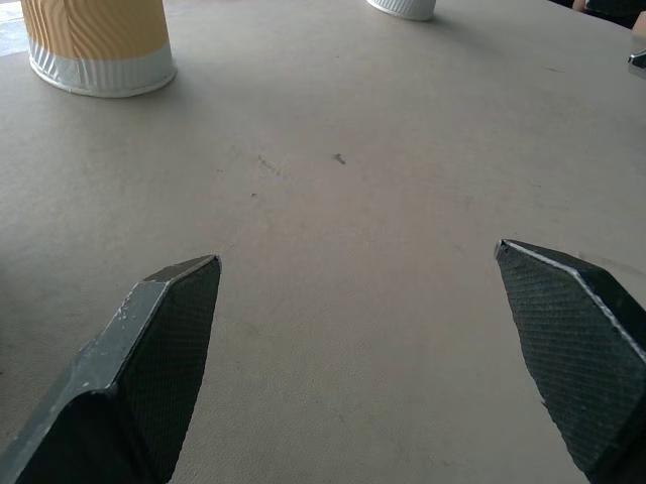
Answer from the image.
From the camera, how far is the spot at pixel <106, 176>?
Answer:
Around 16.2 centimetres.
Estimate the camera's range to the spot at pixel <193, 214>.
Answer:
Around 15.7 centimetres.
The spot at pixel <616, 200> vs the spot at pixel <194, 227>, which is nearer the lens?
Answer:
The spot at pixel <194, 227>.
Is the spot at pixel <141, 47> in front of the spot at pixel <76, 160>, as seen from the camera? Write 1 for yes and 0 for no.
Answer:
0
